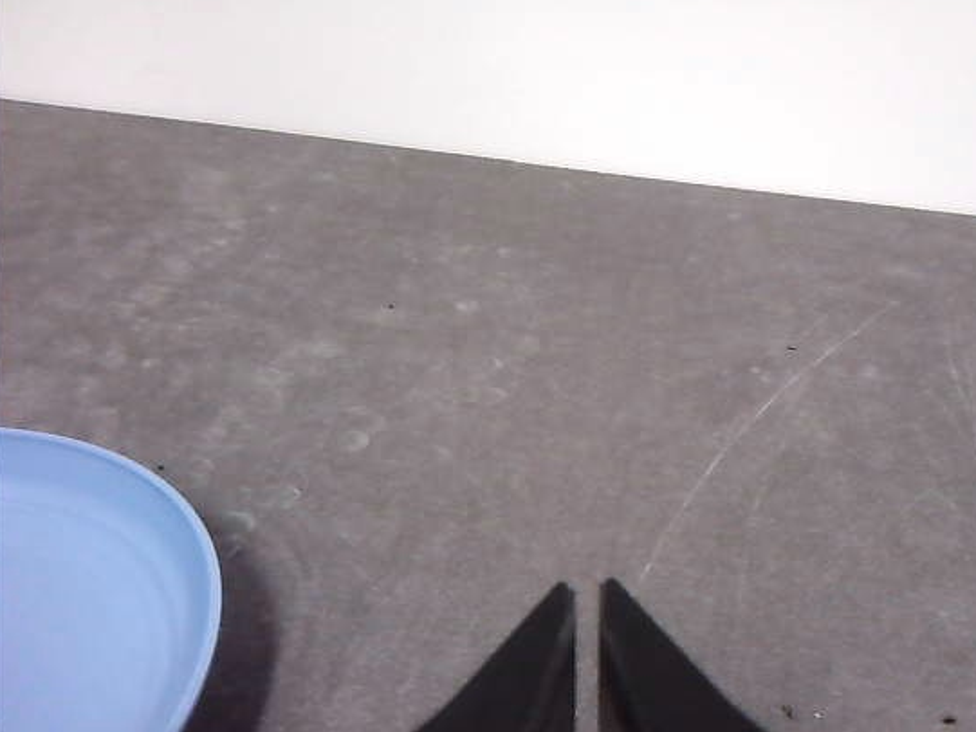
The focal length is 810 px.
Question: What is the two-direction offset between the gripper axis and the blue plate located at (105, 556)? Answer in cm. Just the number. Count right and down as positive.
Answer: (-15.8, 6.9)

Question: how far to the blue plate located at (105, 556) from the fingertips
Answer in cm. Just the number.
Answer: 21.7

